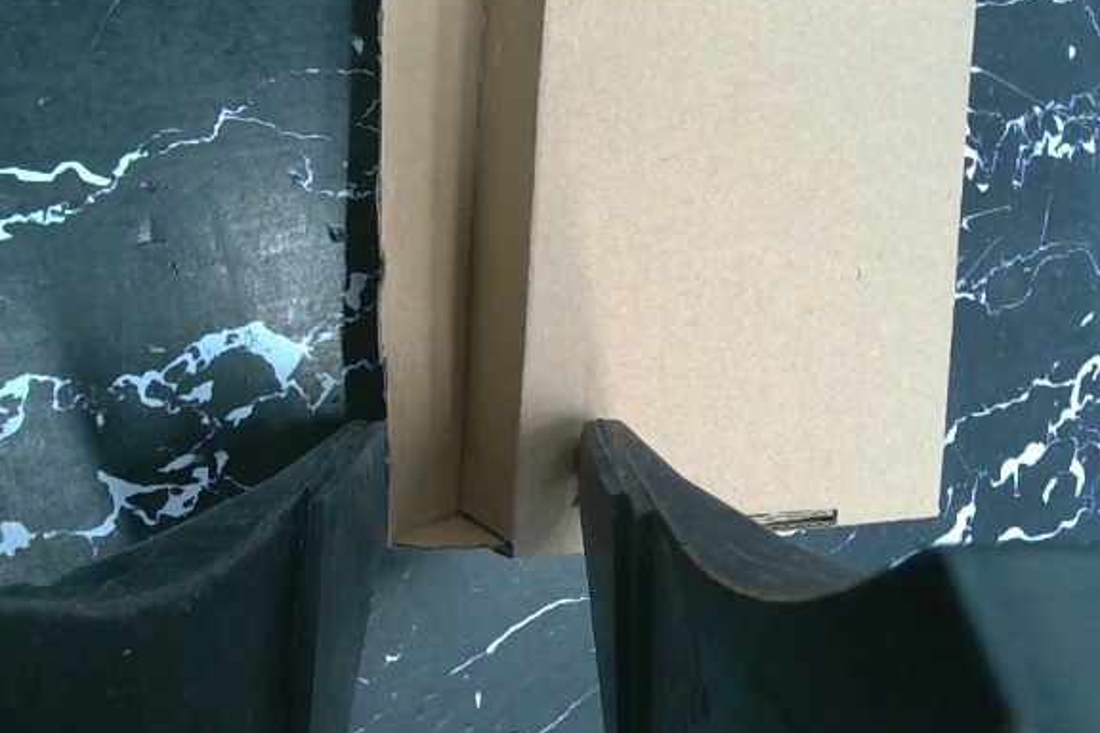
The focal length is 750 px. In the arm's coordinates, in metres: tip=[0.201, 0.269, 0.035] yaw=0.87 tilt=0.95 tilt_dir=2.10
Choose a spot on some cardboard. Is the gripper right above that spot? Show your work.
Cardboard: at (713, 193)
Where the gripper would land: (480, 433)
Gap right in the image ≈ 0.049 m
Gap up in the image ≈ 0.050 m
Image right, in the arm's axes = (cos(yaw), sin(yaw)) = (cos(0.87), sin(0.87)) = (0.645, 0.764)
Image up, in the arm's axes = (-sin(yaw), cos(yaw)) = (-0.764, 0.645)
Move = gap right * image right + gap up * image up = 0.049 * (0.645, 0.764) + 0.050 * (-0.764, 0.645) = (-0.007, 0.070) m
Target = tip + move = (0.201, 0.269) + (-0.007, 0.070) = (0.194, 0.339) m
Length of the move = sqrt((-0.007)^2 + 0.070^2) = 0.070 m
Lined up (within 0.02 m)? 0.070 >= 0.02, so no
